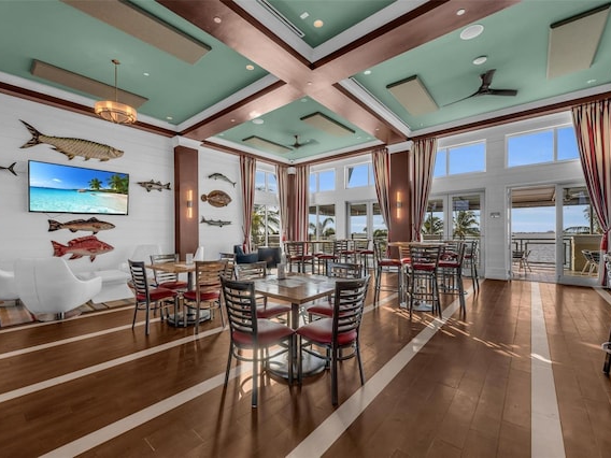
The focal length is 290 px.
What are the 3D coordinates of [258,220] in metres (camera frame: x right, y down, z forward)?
(-1.66, -0.29, 10.02)

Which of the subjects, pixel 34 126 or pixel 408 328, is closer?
pixel 408 328

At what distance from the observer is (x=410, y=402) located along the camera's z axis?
2177 mm

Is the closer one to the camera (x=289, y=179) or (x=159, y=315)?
(x=159, y=315)

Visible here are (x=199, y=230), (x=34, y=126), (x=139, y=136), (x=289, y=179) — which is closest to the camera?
(x=34, y=126)

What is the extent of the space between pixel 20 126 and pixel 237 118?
3891mm

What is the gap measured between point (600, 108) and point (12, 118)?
10944 millimetres

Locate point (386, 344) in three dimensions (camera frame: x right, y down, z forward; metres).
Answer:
(0.90, 1.30, 3.25)

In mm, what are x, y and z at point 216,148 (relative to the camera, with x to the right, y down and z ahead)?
(-2598, -2334, 8256)

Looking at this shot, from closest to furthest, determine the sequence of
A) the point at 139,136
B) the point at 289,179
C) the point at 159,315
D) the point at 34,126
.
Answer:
the point at 159,315 < the point at 34,126 < the point at 139,136 < the point at 289,179

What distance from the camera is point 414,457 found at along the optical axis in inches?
65.2

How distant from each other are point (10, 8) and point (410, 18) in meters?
4.68

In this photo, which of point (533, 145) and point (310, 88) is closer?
point (310, 88)

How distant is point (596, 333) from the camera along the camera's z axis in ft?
11.6

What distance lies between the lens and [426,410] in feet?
6.86

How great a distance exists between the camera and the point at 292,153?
9.53 metres

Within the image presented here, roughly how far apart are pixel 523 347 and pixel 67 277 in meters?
5.63

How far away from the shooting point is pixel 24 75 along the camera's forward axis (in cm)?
473

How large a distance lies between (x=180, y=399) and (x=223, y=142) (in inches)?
289

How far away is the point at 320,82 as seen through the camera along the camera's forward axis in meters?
4.59

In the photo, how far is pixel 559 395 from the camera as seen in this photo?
2.29 meters

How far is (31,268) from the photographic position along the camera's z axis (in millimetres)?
3631

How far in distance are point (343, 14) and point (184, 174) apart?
5380mm
